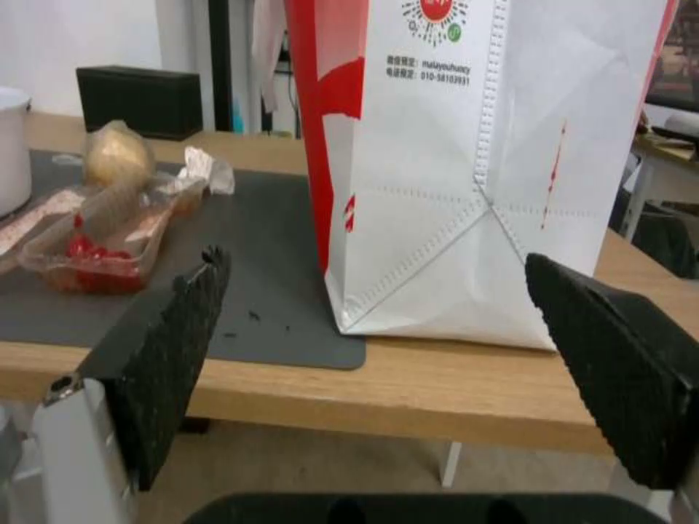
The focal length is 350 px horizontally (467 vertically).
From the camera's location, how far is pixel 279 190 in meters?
0.572

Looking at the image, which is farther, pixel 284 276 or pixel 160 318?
pixel 284 276

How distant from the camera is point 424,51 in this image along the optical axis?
9.73 inches

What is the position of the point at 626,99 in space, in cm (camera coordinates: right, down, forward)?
(19.5, -8.6, 24.8)

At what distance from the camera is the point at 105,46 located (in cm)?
81.6

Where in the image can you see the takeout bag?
(466, 168)

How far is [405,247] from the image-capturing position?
0.908 feet

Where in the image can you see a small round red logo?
[436,16]

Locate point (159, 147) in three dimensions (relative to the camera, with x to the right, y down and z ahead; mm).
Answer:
(-386, -173, 712)

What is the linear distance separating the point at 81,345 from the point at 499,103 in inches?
13.61

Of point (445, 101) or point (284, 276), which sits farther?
point (284, 276)

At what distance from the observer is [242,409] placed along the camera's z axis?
255mm

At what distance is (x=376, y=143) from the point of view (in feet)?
0.864

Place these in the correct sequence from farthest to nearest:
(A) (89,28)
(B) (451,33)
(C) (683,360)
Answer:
(A) (89,28) → (B) (451,33) → (C) (683,360)

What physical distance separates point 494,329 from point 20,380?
359 millimetres

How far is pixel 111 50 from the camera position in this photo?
818 mm

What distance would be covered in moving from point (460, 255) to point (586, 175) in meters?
0.100

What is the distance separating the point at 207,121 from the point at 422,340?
2.968 feet

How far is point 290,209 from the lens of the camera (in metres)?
0.514
